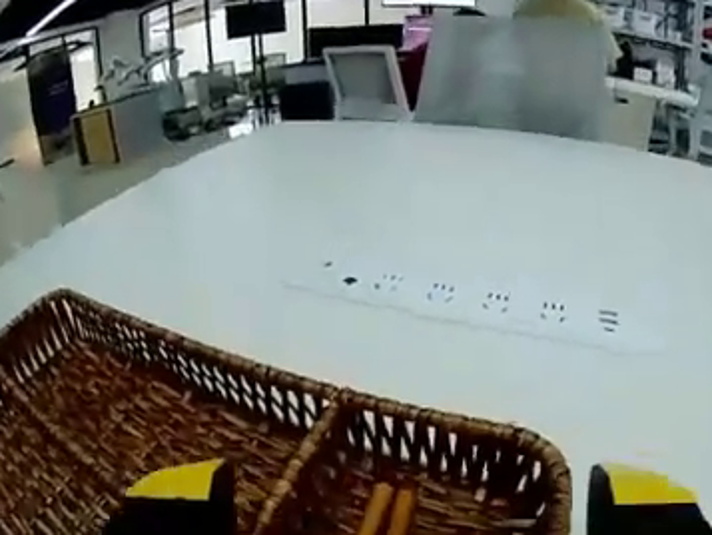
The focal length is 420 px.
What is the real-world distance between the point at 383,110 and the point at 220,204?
5.298 ft

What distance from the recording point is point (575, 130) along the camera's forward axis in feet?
2.872

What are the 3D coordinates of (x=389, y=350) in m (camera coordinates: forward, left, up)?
(0.267, -0.022, -0.053)

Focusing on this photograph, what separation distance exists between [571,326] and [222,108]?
5818 mm

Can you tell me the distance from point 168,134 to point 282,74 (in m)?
1.683

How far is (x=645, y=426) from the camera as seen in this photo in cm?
18.4

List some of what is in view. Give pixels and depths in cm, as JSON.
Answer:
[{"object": "basket", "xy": [429, 416], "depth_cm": 15.8}]

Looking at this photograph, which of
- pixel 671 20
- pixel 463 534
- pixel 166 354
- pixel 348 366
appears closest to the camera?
pixel 463 534

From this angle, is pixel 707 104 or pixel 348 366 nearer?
pixel 348 366

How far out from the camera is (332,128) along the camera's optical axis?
845 mm

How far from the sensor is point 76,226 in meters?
0.527

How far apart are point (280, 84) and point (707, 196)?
4736mm

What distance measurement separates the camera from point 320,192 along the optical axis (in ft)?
1.711

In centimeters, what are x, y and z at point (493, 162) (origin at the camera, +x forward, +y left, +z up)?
(58.8, -20.2, 15.8)

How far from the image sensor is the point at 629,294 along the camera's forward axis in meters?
0.290

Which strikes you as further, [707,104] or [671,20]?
[671,20]

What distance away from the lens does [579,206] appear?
44.0 centimetres

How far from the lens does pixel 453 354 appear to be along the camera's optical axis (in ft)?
0.845
